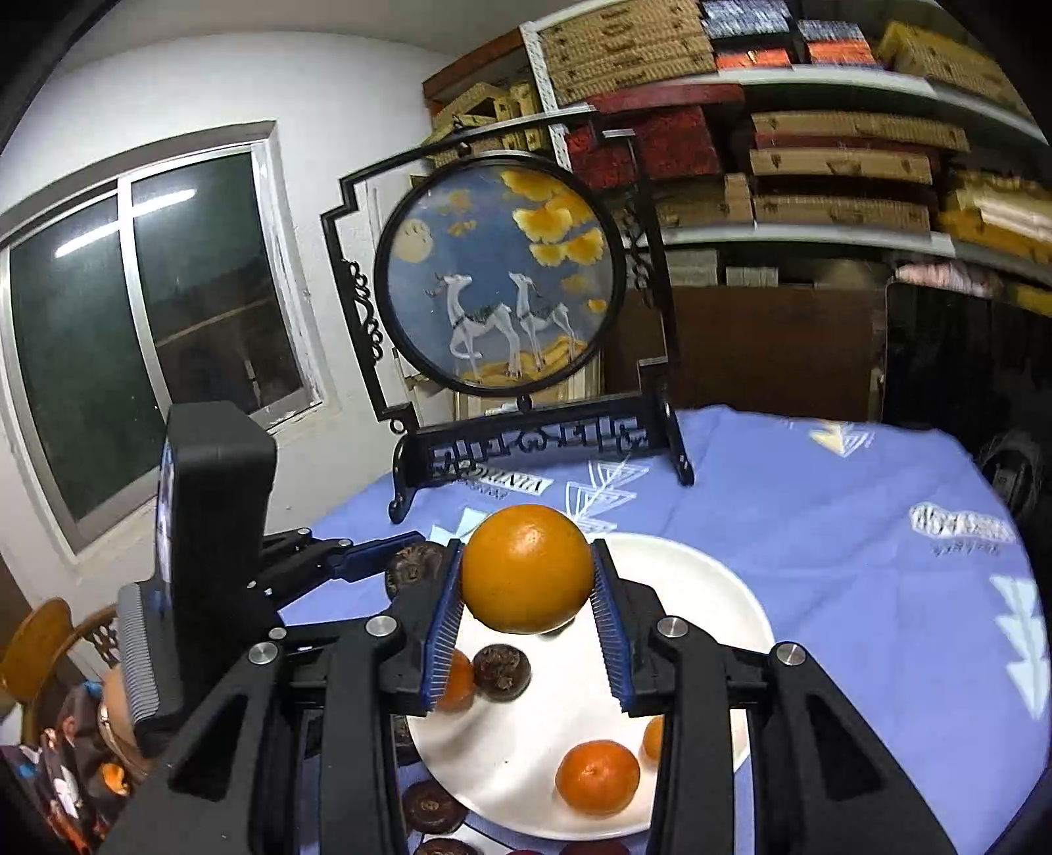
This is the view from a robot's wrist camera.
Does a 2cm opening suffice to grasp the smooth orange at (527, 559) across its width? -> Nope
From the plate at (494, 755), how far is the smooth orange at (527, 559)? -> 20.5cm
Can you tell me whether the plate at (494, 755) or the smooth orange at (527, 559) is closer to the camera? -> The smooth orange
